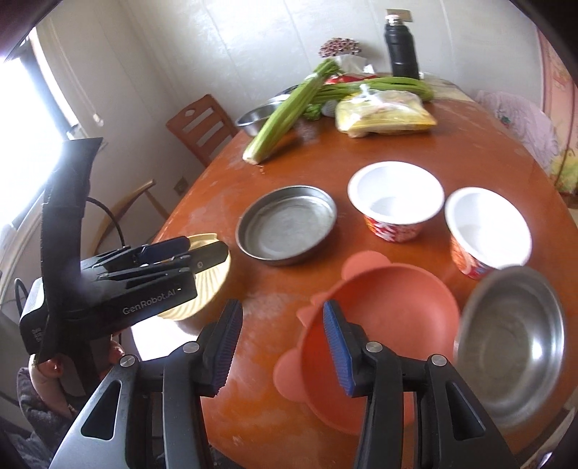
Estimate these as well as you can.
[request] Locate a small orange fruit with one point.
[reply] not found
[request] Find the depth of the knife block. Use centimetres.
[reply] not in the image
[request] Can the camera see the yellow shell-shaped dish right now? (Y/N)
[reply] Y
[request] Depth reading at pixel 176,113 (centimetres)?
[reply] 113.5
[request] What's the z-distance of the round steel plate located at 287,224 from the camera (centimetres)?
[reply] 31.3
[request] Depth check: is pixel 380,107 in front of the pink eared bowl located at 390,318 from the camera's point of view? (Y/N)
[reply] N
